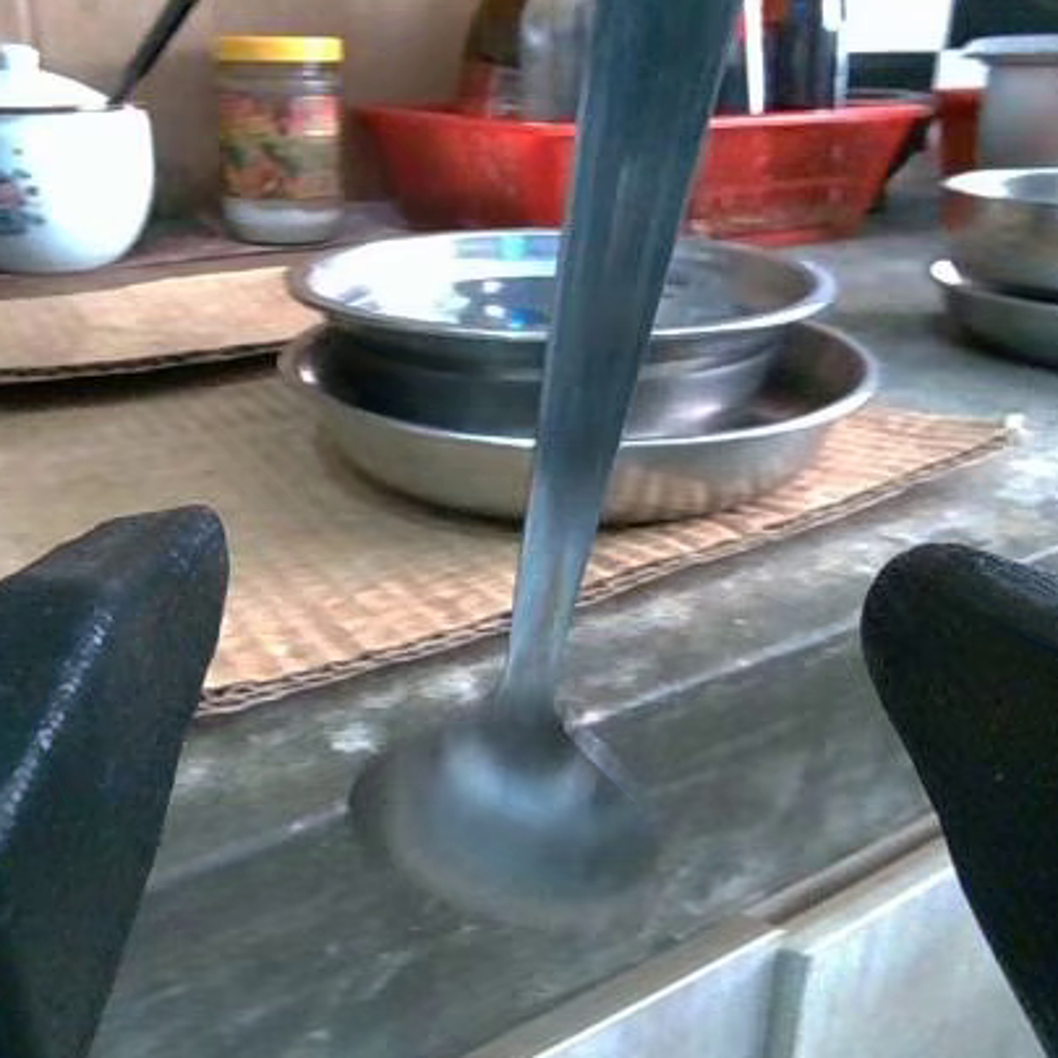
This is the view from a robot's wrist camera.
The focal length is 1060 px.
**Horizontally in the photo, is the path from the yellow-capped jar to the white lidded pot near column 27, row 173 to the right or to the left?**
left

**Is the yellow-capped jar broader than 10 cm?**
no

